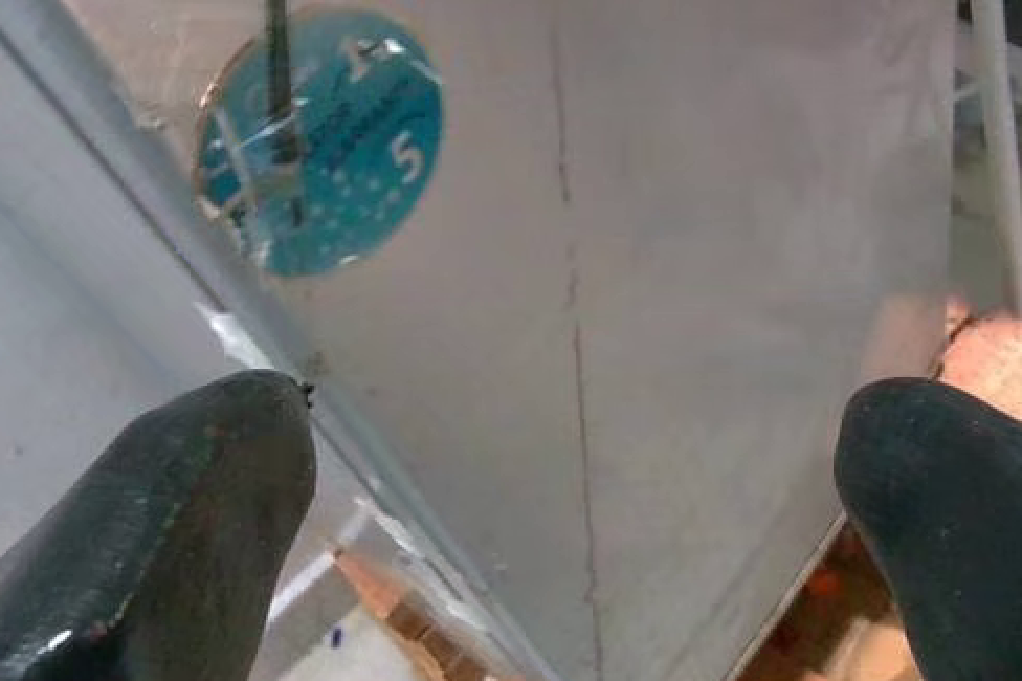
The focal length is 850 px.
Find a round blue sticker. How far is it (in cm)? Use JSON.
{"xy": [323, 137], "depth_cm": 22.3}
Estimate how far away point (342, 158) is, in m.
0.230
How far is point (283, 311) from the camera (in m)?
0.236
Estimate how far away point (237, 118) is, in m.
0.206
